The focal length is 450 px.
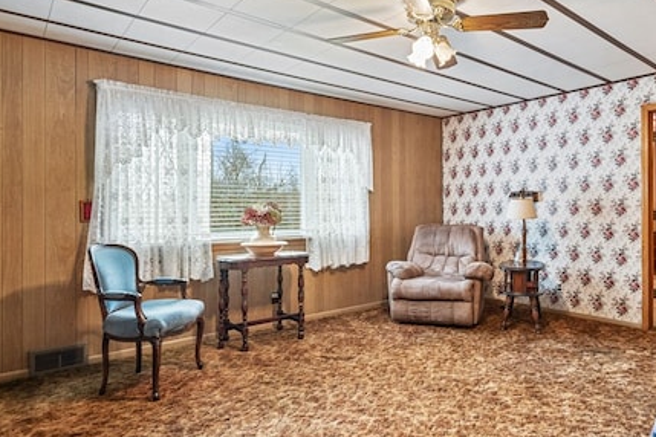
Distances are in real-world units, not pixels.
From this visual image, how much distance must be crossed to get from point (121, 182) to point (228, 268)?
1.06 m

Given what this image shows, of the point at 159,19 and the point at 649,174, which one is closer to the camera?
the point at 159,19

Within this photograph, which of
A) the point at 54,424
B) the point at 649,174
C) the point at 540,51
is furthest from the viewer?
the point at 649,174

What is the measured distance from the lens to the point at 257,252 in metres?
4.10

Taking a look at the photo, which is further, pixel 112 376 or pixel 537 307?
pixel 537 307

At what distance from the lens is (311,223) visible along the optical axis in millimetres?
4838

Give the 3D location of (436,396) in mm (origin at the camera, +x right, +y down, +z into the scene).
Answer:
(684, 1104, 2736)

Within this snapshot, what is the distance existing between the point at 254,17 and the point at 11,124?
1908 mm

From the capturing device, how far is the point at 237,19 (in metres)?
3.01

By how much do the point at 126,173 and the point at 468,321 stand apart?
324 centimetres

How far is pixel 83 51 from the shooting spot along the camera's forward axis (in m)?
3.71

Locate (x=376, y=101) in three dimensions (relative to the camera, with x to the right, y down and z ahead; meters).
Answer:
(0.59, -1.35, 5.12)

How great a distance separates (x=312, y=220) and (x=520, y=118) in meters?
2.69

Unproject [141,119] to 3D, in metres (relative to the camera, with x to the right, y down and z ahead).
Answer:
(-1.48, -0.81, 3.88)

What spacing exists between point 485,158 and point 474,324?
2.20m

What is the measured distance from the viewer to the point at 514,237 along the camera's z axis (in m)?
5.08

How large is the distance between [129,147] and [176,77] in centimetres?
77

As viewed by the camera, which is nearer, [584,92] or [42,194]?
[42,194]

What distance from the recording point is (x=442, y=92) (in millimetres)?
4579

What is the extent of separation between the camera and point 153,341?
3.01m

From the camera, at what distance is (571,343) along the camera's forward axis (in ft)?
11.9

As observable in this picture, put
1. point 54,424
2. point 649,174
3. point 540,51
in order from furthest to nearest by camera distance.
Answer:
1. point 649,174
2. point 540,51
3. point 54,424

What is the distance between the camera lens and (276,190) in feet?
15.5
